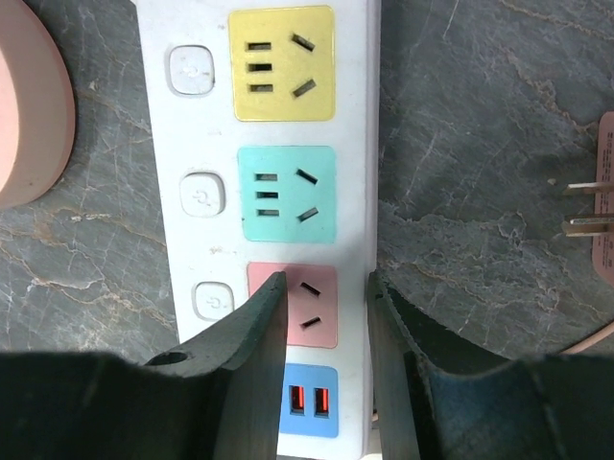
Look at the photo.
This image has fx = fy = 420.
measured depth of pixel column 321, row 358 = 15.7 centimeters
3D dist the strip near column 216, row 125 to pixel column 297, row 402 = 11.1 centimeters
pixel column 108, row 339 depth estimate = 21.7 centimeters
